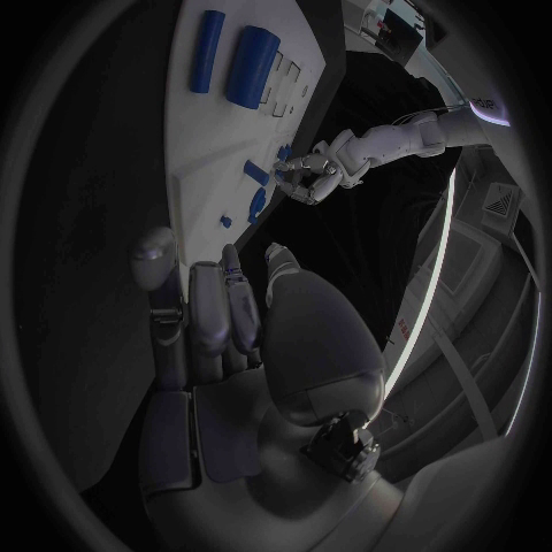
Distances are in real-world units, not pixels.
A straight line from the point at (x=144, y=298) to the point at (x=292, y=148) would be 48.7 cm long.
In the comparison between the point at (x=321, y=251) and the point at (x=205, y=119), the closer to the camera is the point at (x=205, y=119).
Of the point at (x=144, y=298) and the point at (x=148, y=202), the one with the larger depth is the point at (x=144, y=298).
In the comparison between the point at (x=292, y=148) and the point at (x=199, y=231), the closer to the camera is the point at (x=199, y=231).
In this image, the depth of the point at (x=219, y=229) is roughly 22.9 cm.
